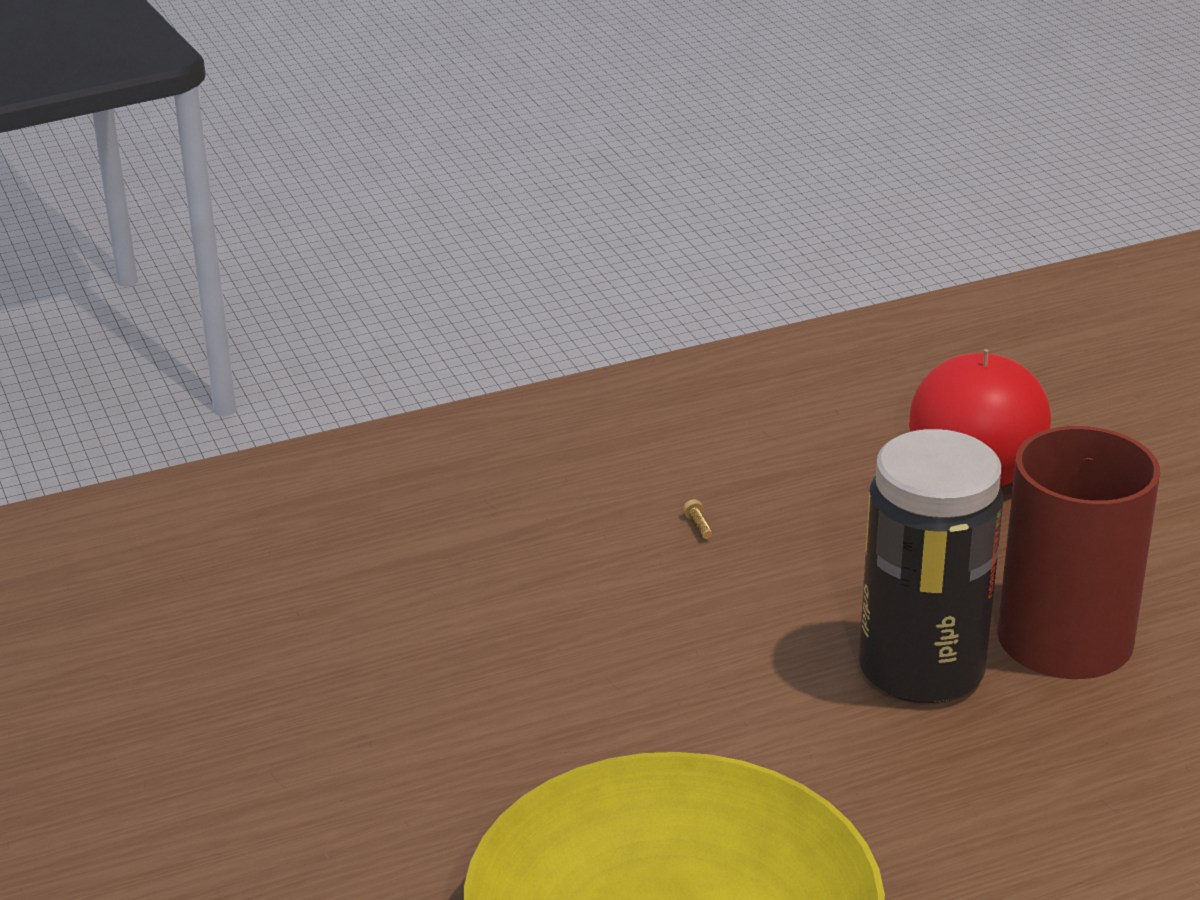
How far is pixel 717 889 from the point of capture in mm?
1038

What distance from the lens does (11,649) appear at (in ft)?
3.946

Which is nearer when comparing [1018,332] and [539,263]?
[1018,332]

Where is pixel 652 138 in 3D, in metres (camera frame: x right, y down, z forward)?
(0.080, -0.475, 3.393)

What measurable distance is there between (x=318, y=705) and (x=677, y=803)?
0.210 m

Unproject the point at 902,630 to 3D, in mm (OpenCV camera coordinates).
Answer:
(153, 91, 1127)

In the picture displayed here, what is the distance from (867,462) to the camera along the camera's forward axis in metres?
1.346

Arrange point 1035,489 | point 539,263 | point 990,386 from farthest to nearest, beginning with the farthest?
point 539,263
point 990,386
point 1035,489

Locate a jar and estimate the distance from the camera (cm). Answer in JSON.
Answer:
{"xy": [930, 565], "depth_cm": 110.1}

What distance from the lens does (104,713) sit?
115.7 centimetres

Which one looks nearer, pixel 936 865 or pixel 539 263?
pixel 936 865

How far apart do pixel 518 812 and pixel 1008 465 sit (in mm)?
400

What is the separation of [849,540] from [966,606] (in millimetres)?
168

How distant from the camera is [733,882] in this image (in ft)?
3.417

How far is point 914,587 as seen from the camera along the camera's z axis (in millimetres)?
1110

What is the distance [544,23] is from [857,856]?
2919mm

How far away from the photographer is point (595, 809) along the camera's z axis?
3.479 ft

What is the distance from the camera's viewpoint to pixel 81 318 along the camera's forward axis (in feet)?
9.673
